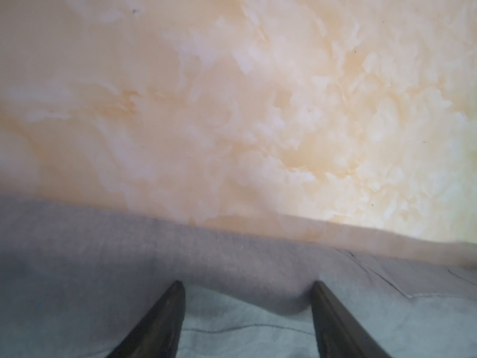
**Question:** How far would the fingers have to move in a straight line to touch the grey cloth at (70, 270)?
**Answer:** 0.070 m

